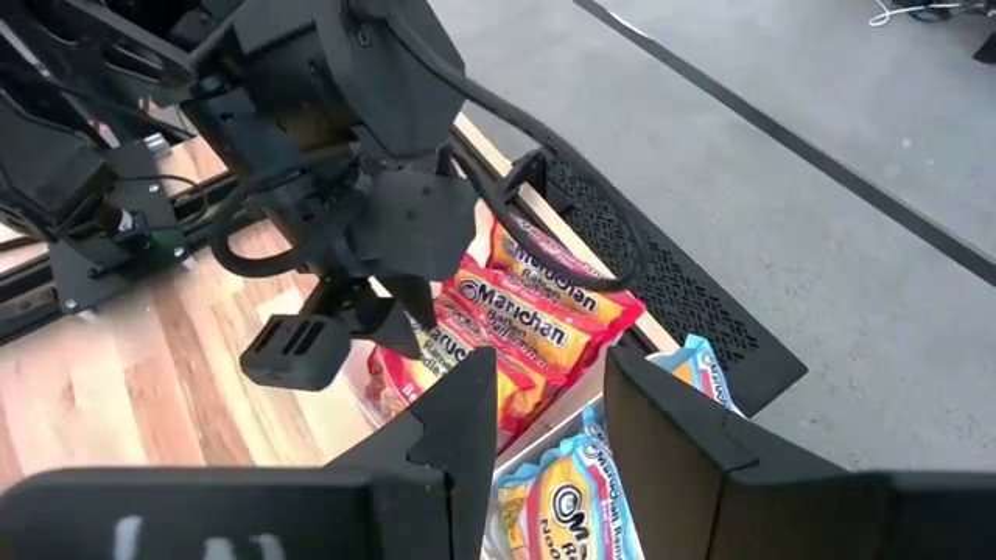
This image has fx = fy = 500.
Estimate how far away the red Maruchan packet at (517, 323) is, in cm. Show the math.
True size ≈ 4.3 cm
Edges: (507, 342), (534, 293)
Size in the image = √((534 − 507)² + (342 − 293)²) = 56 px
Distance from the camera = focal length × true size / size in the image = 500 × 4.3 / 56 = 38.4 cm
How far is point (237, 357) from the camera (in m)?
0.482
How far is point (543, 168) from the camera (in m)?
0.572
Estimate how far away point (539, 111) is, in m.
1.803
